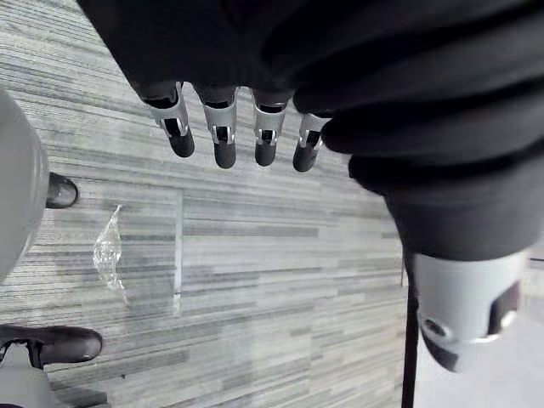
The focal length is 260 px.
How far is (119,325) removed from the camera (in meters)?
0.587

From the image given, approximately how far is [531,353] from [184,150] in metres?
1.249

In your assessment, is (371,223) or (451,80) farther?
(371,223)

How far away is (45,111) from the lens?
522 millimetres

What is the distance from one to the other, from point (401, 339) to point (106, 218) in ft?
4.224

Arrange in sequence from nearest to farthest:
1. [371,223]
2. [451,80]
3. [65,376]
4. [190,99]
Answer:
[451,80] < [65,376] < [190,99] < [371,223]

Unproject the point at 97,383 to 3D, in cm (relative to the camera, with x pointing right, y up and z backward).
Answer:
(-39.5, -37.2, -56.1)

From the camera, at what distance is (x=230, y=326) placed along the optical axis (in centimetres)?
73.6

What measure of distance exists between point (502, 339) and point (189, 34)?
1.294 m

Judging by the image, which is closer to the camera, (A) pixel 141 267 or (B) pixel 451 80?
(B) pixel 451 80

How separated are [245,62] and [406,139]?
2.05 inches

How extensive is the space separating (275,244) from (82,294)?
50.0 centimetres

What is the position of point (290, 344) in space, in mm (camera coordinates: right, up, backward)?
(40, -435, -854)

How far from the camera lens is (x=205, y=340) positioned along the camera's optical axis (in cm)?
69.5

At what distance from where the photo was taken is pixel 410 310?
3.986 ft

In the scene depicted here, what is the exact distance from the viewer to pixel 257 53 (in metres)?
0.069

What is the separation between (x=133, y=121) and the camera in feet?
1.990

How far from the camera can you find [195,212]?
2.248 ft

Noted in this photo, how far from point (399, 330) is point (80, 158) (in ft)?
4.467

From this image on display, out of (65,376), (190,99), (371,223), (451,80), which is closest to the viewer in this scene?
(451,80)

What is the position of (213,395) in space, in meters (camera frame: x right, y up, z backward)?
(-0.176, -0.498, -0.705)

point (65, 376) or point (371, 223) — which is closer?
point (65, 376)

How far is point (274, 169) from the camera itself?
2.714ft
